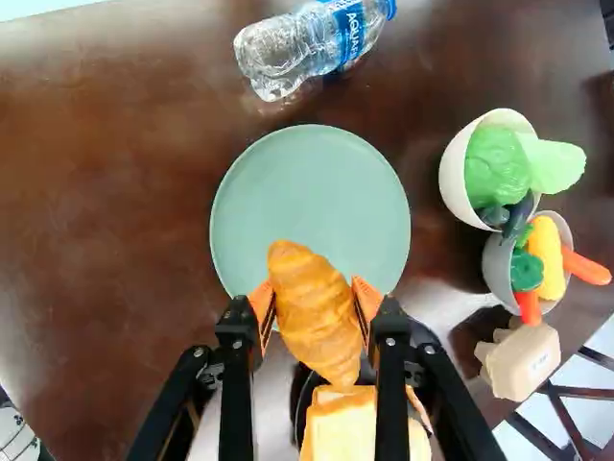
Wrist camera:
Wider than 90 mm? I mean the green pepper. Answer yes or no.
No

Could you tell me how far apart the croissant and the grey bowl @ (496, 272) really are, in mm?
330 mm

If I'm looking through this camera, how far away is the green plate @ (312, 192), in mm?
276 mm

